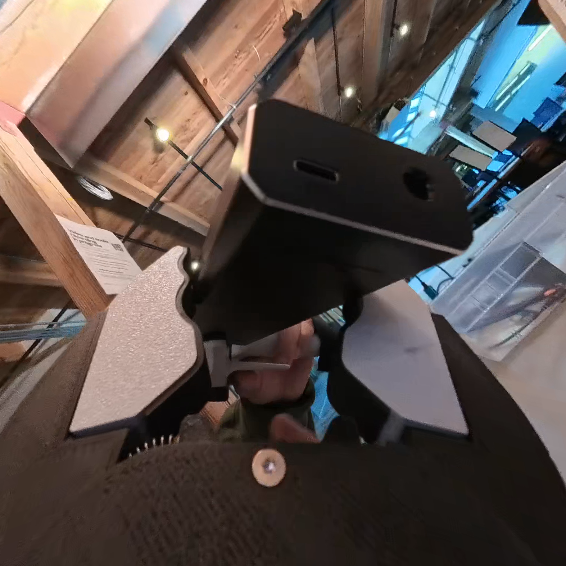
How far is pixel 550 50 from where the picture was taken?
4.75 metres

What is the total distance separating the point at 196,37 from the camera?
7.959 feet

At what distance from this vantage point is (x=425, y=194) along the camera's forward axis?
6.8cm

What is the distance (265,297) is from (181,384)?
38mm

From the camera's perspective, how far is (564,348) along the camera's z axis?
302 mm

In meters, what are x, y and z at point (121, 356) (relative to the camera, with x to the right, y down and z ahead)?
(-0.042, 0.018, 0.074)

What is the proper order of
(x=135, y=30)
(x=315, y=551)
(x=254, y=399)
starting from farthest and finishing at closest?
1. (x=135, y=30)
2. (x=254, y=399)
3. (x=315, y=551)

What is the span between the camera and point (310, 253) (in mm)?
69

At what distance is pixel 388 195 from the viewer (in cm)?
6.2

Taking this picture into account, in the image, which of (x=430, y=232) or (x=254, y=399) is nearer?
(x=430, y=232)

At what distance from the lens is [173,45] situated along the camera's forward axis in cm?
208.9

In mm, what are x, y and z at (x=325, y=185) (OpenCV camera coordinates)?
(8, -20, 58)

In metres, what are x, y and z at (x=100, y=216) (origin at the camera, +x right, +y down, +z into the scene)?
(-2.012, -0.742, 3.045)

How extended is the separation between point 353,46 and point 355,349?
5.42m

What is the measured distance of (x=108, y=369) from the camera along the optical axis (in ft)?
0.23

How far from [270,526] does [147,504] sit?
0.02m

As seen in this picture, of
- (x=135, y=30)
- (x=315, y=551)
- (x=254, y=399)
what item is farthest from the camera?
(x=135, y=30)

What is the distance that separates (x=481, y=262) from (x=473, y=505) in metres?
0.40

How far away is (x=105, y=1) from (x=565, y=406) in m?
2.29

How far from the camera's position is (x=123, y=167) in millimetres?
2841

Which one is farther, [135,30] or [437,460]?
[135,30]

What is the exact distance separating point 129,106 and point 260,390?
10.145 ft
